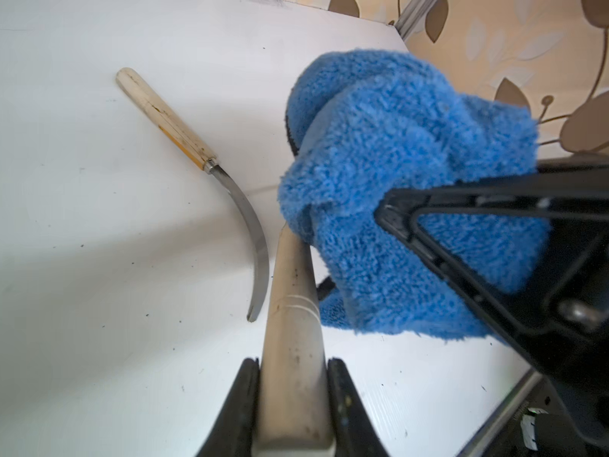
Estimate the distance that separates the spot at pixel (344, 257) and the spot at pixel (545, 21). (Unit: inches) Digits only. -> 26.9
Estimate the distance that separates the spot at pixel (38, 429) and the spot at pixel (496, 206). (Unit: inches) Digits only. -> 11.3
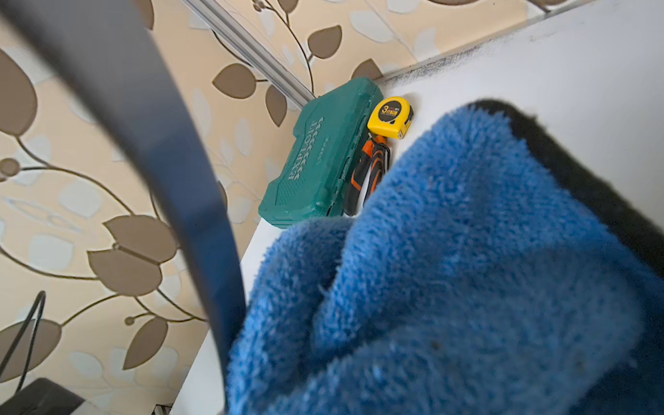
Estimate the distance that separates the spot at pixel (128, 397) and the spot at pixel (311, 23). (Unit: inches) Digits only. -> 30.5
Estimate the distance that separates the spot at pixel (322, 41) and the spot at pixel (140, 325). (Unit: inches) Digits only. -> 25.2
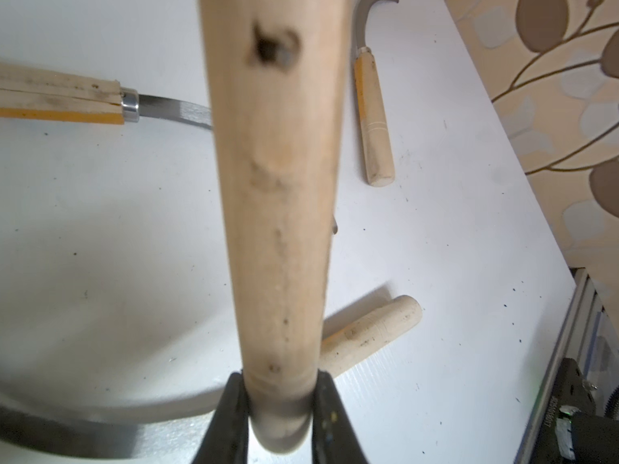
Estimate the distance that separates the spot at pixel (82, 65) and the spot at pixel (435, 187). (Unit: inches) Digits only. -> 13.0
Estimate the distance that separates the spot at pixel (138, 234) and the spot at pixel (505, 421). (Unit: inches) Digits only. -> 14.9
